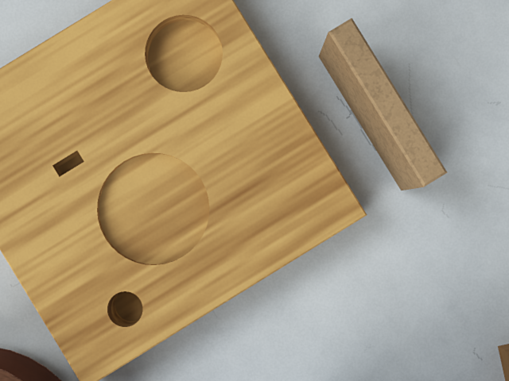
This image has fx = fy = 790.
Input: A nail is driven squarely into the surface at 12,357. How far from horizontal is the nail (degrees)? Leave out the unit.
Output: 0
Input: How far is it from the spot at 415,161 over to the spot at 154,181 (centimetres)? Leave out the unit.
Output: 9
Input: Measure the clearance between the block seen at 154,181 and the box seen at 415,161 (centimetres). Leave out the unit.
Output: 2
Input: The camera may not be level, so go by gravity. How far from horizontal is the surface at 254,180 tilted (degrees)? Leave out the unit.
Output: 0
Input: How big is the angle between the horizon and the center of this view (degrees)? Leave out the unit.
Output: 88
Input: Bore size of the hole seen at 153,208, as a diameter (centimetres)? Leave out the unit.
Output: 4
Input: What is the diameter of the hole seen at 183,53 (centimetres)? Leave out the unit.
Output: 3
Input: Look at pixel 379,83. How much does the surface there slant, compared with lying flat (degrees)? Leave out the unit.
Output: 0
